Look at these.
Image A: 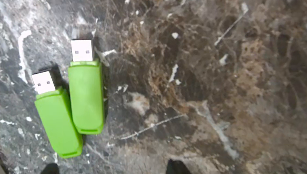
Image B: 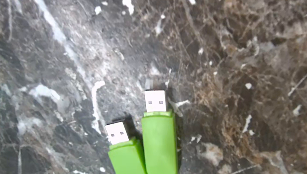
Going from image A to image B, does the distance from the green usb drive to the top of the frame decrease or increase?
Increase

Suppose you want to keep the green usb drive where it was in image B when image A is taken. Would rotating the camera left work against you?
No

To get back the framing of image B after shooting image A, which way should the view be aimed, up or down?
Up

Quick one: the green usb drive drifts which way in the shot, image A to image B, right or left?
Right

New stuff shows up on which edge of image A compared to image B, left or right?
Right

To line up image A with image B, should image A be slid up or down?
Down

